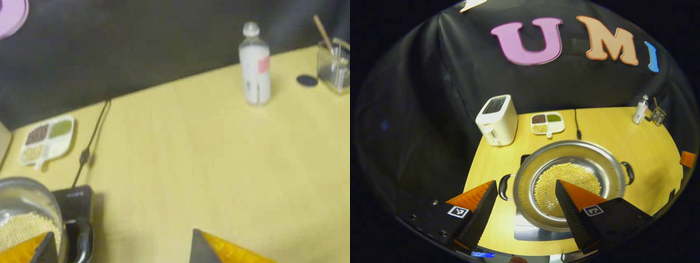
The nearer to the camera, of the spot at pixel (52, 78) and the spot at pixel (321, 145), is the spot at pixel (321, 145).
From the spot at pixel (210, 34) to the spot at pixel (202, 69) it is 11.4 centimeters.
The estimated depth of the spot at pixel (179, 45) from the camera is 62.2 centimeters.
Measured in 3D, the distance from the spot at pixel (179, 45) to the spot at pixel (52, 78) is 34.8 centimeters.
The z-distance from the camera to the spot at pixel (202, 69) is 68.7 centimeters.
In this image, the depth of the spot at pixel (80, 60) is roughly 60.7 centimeters.
